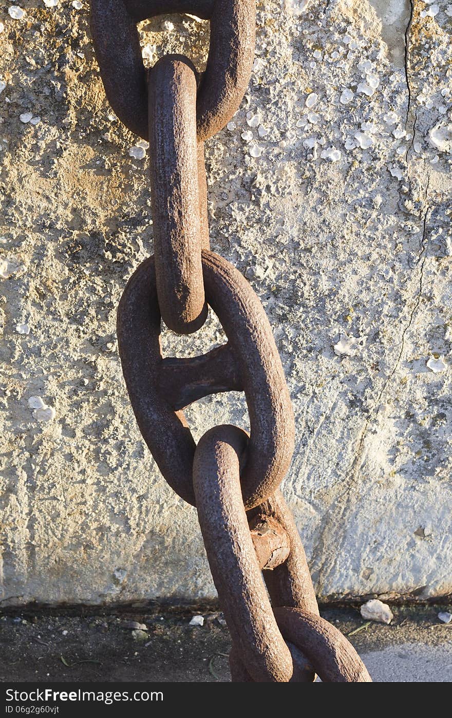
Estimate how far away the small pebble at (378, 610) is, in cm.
145.8
